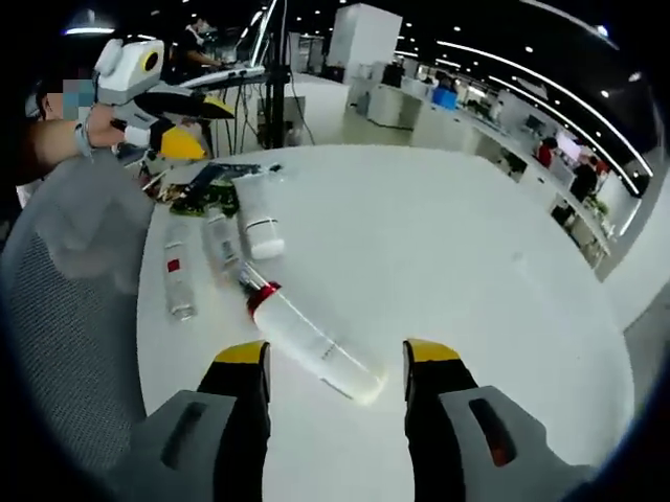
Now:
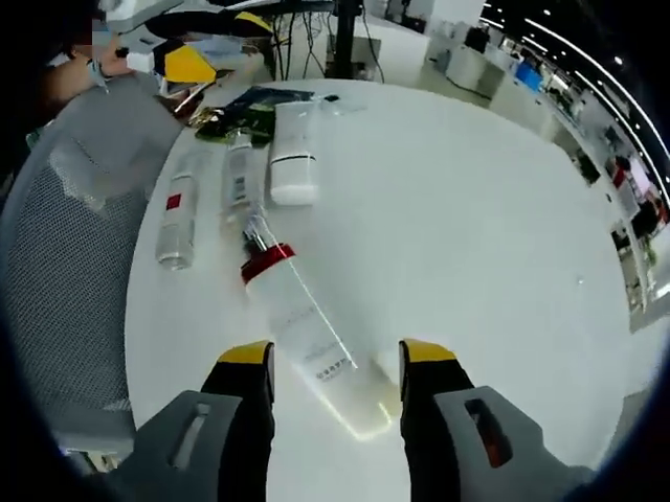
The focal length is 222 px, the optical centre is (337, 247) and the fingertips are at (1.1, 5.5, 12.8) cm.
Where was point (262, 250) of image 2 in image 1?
[256, 290]
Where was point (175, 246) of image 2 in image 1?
[185, 299]
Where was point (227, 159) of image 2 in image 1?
[208, 228]
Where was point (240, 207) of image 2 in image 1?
[231, 263]
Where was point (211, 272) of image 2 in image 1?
[219, 315]
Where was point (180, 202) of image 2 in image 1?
[180, 265]
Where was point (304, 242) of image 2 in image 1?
[284, 281]
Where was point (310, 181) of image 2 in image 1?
[277, 238]
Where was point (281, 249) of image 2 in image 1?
[270, 286]
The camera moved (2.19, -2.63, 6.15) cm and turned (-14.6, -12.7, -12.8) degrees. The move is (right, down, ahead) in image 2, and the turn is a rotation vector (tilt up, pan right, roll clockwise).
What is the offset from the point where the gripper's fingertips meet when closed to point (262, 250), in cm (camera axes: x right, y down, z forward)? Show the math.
Match in image 1: (256, 290)
Lens distortion: small
With the camera's turn undone = (256, 290) rotated by (14.6, 12.7, 12.8) degrees = (308, 220)
Parallax in x = 308 − 262 = 46 px
Pixels from centre = 308 − 337 = -29 px
Depth = (focal length × move right − pixels from centre × move ahead) ÷ parallax = (222 × 2.19 − (-29) × 6.15) ÷ 46 = (486.18 − (-178.35)) ÷ 46 = 664.53 ÷ 46 = 14.4 cm
Right of the camera ≈ -5.1 cm
Down from the camera ≈ 0.2 cm
Offset = (right, down, depth) − fingertips = (-5.1, 0.2, 14.4) − (1.1, 5.5, 12.8) = (-6.2, -5.3, 1.6) cm
Between the fingers? no
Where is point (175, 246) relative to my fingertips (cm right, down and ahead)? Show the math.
Match in image 1: (185, 299)
Lens distortion: large, but it has little effect on this depth
With the camera's turn undone = (185, 299) rotated by (14.6, 12.7, 12.8) degrees = (249, 214)
Parallax in x = 249 − 175 = 74 px
Pixels from centre = 249 − 337 = -88 px
Depth = (focal length × move right − pixels from centre × move ahead) ÷ parallax = (222 × 2.19 − (-88) × 6.15) ÷ 74 = (486.18 − (-541.2)) ÷ 74 = 1027.38 ÷ 74 = 13.9 cm
Right of the camera ≈ -12.6 cm
Down from the camera ≈ -0.1 cm
Offset = (right, down, depth) − fingertips = (-12.6, -0.1, 13.9) − (1.1, 5.5, 12.8) = (-13.7, -5.6, 1.1) cm
Between the fingers? no
